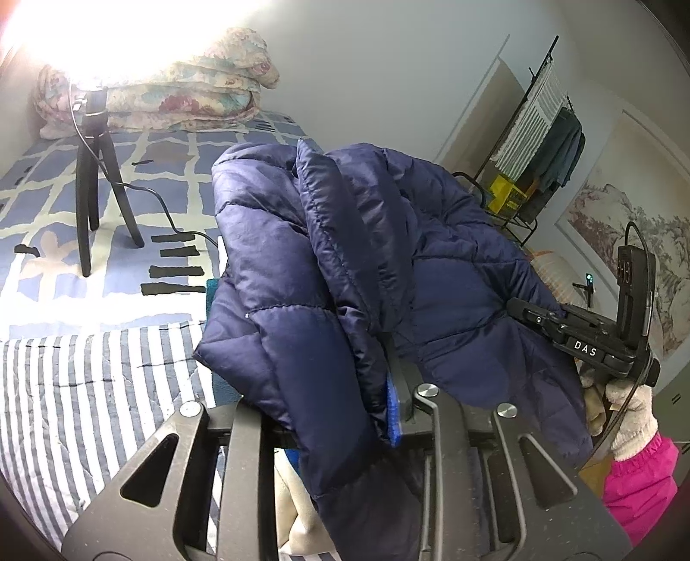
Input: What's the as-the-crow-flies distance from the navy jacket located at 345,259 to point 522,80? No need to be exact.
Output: 268 centimeters.
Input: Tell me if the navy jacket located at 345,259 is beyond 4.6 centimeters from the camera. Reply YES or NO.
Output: YES.
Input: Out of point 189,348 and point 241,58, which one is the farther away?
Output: Point 241,58.
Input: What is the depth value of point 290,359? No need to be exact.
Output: 8 centimeters.
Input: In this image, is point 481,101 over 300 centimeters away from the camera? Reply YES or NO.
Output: NO.
